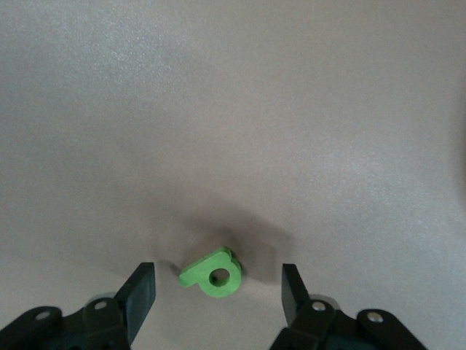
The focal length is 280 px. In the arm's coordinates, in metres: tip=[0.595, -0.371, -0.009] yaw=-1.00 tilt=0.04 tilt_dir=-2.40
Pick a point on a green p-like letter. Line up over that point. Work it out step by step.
Green p-like letter: at (199, 273)
Going straight down, the gripper lands at: (217, 284)
Error right in the picture ≈ -0.008 m
Error up in the picture ≈ 0.013 m
Picture right, in the arm's axes = (cos(yaw), sin(yaw)) = (cos(-1.00), sin(-1.00)) = (0.540, -0.841)
Picture up, in the arm's axes = (-sin(yaw), cos(yaw)) = (0.841, 0.540)
Move = error right × picture right + error up × picture up = -0.008 × (0.540, -0.841) + 0.013 × (0.841, 0.540) = (0.007, 0.014) m
Target = tip + move = (0.595, -0.371) + (0.007, 0.014) = (0.602, -0.357) m
Distance to move = √(0.007² + 0.014²) = 0.016 m
Lined up already (within 0.02 m)? 0.016 < 0.02, so yes
